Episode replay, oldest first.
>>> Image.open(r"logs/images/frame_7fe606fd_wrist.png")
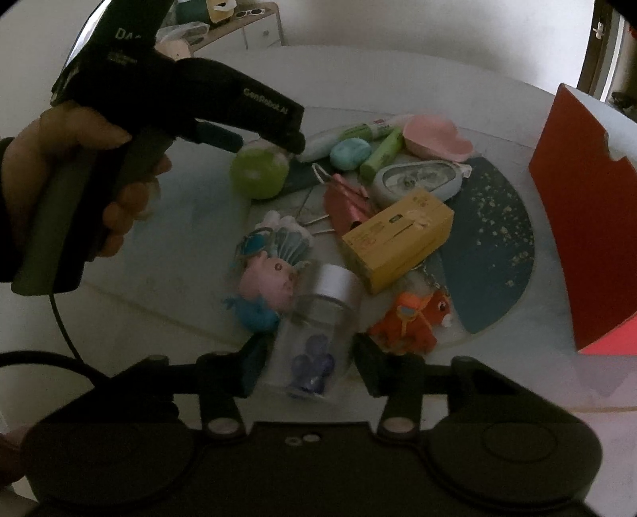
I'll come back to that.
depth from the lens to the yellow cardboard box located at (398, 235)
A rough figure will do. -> about 163 mm
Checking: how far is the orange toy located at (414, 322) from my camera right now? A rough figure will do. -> about 153 mm
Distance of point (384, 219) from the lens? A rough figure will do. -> about 169 mm
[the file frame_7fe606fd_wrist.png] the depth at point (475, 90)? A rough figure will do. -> about 332 mm
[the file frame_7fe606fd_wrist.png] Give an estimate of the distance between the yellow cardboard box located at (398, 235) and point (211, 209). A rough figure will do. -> about 156 mm
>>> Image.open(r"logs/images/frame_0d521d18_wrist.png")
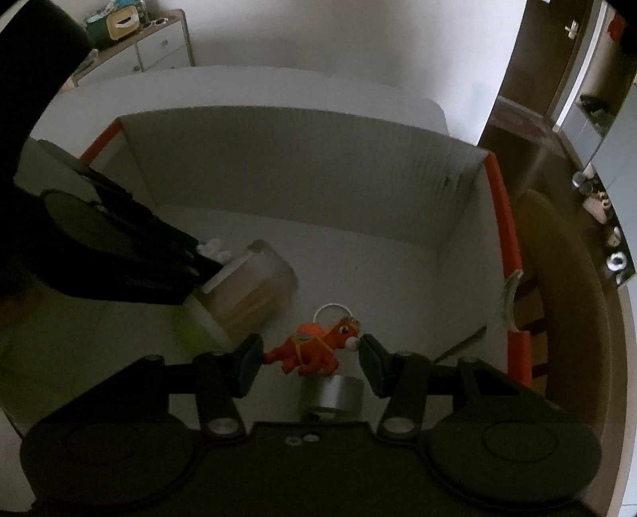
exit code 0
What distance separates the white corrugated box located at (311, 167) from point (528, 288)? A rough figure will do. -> about 264 mm
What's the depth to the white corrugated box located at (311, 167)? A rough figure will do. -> about 189 mm
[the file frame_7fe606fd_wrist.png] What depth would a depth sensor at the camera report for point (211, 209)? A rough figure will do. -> about 234 mm
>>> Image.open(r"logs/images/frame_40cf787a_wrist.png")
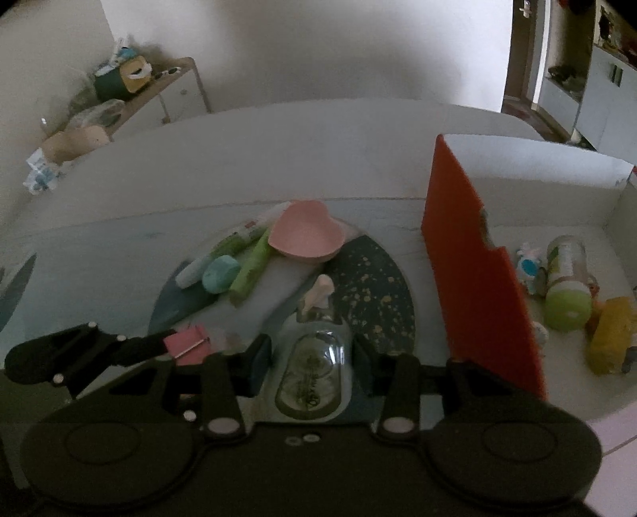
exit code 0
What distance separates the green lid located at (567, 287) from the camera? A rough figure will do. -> about 164 mm
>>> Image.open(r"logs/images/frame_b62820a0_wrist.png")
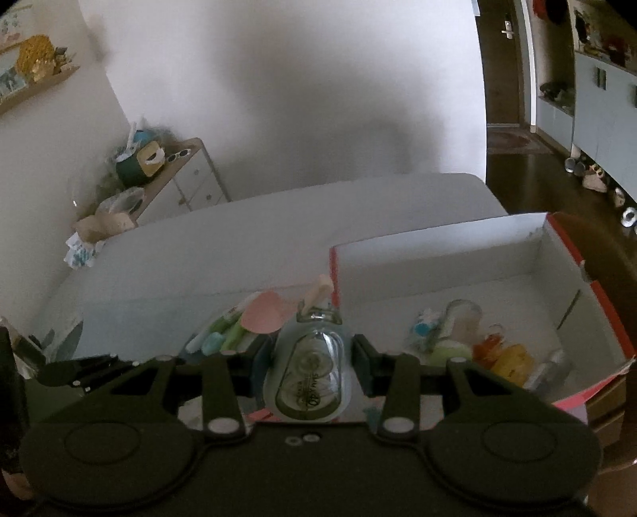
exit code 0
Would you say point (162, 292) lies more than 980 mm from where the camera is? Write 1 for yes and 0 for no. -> 0
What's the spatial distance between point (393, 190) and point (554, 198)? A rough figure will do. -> about 1600 mm
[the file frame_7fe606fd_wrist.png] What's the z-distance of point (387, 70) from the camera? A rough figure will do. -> about 368 mm
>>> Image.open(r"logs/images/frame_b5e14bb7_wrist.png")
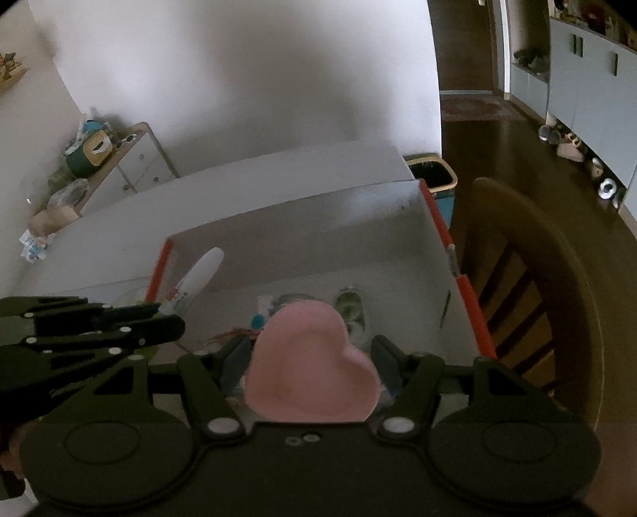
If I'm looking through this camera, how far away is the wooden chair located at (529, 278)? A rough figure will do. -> about 300 mm
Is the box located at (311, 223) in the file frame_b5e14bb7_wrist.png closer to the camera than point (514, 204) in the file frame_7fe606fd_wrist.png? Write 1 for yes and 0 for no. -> 0
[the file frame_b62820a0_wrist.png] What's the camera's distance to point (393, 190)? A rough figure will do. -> about 529 mm
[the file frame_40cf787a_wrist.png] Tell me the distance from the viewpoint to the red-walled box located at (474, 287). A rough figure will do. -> about 152 mm
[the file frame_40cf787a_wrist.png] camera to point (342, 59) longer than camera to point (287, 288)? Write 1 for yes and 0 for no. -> 1
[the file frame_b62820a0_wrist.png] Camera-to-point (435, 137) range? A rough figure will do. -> about 1031 mm
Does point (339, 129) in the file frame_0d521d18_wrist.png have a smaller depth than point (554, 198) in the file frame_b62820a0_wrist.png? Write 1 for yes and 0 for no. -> 1
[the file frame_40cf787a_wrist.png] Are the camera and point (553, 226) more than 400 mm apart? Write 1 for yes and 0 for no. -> 0
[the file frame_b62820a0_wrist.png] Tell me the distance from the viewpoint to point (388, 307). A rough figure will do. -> about 350 mm
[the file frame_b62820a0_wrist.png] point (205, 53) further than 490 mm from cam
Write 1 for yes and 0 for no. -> 1
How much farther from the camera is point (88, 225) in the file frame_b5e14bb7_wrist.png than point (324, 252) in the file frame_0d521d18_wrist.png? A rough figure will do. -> 410 mm
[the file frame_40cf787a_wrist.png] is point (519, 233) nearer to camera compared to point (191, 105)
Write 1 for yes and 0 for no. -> 1
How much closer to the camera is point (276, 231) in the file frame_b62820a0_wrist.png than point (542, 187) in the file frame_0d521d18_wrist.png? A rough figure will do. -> 768 mm
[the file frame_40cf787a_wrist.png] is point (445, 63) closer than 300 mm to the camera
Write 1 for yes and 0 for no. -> 0
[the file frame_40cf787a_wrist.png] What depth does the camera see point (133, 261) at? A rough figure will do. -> about 289 mm
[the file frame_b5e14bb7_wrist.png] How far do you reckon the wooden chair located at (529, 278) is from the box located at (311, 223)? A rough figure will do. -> about 280 mm
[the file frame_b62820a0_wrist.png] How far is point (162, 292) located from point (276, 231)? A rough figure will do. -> about 247 mm
